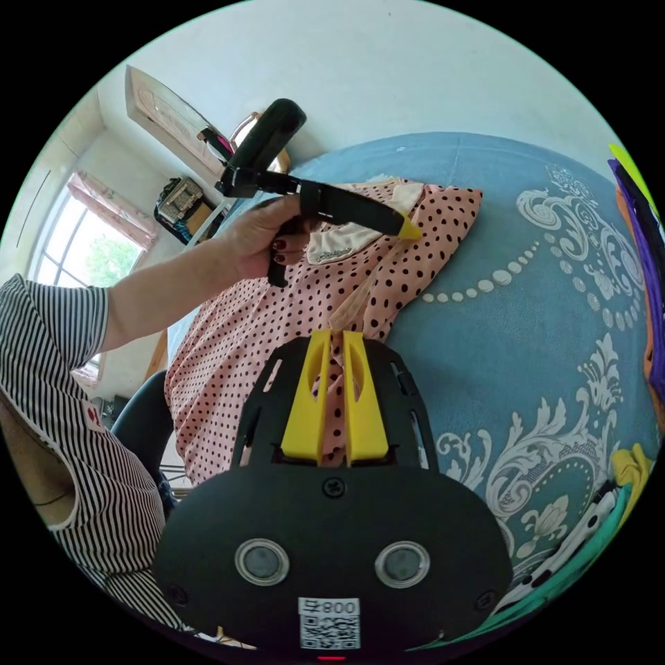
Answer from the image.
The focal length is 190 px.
Input: Depth estimate for the surface at (x=500, y=368), please. Answer in cm. Number only.
Output: 14.2
Input: Tell me the distance between the camera and the surface at (x=451, y=211). Answer in cm. Number only.
Output: 19.9
Input: Out of the surface at (x=237, y=409) and the surface at (x=365, y=299), which one is the farther away?
Output: surface at (x=237, y=409)
Input: Check: the surface at (x=476, y=298) nearer than 30 centimetres to camera?
Output: yes
Input: what is distance of the surface at (x=433, y=365) to the camera
Answer in cm. Number only.
Output: 17.9
Input: Estimate the real-world distance between the surface at (x=456, y=375) and the surface at (x=500, y=368). Answer in cm. Number only.
Output: 4.5
